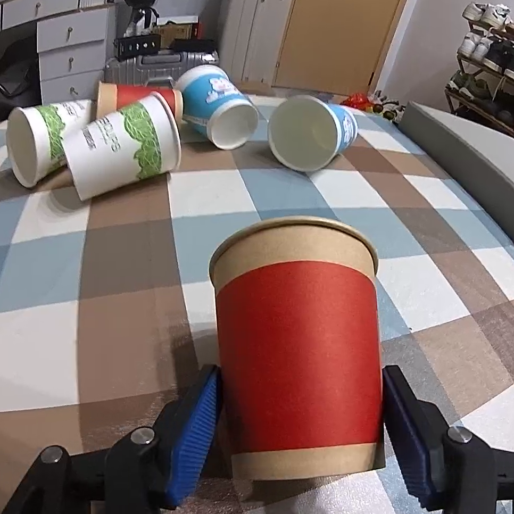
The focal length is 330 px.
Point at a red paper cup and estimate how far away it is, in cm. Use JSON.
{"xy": [296, 300], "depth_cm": 10.0}
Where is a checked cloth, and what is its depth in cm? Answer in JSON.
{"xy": [35, 320], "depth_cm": 13.7}
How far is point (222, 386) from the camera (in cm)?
11.0
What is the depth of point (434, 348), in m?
0.192
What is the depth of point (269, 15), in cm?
106.9
